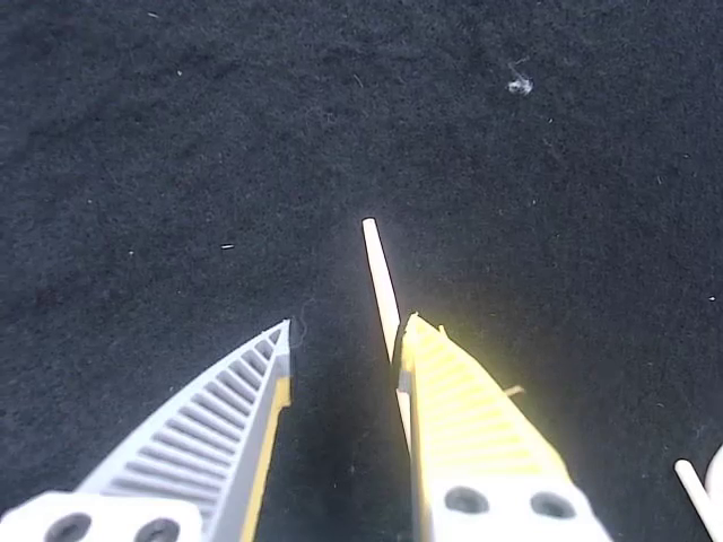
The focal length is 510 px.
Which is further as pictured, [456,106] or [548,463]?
[456,106]

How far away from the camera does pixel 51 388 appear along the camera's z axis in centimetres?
13.3

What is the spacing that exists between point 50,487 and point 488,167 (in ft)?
0.517

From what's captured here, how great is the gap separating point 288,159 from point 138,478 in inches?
3.97

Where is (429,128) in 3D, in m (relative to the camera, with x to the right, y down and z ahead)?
(0.027, -0.045, 0.169)

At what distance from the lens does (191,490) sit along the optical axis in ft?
0.259

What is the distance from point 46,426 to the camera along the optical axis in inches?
5.16

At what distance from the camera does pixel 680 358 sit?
0.613 ft

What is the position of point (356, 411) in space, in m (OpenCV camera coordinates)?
(0.002, 0.044, 0.152)

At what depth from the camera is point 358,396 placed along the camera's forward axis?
15.2cm

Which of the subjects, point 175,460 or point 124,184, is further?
point 124,184

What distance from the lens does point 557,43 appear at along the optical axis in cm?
18.8

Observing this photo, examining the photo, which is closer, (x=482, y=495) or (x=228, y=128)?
(x=482, y=495)

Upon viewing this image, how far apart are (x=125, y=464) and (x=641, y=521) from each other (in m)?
0.172

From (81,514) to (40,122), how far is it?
0.367ft

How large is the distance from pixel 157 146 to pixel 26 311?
5.6cm

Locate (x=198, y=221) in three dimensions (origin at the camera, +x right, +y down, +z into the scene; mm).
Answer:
(-43, -12, 147)

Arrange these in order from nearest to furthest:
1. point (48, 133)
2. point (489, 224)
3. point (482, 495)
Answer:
point (482, 495), point (48, 133), point (489, 224)

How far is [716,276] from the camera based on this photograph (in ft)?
0.644

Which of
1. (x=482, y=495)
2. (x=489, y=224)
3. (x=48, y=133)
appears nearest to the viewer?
(x=482, y=495)

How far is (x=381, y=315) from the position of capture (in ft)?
0.515

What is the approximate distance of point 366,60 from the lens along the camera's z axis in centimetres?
16.6
